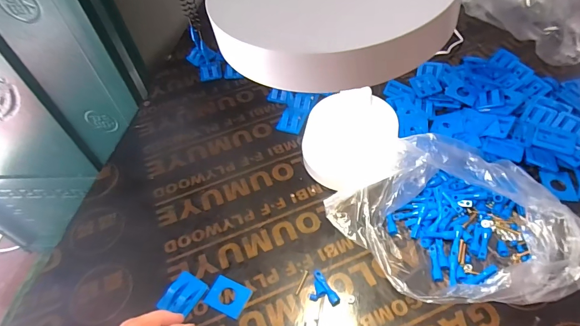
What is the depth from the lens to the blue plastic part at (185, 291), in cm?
37.6
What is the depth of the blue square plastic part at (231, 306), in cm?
37.9
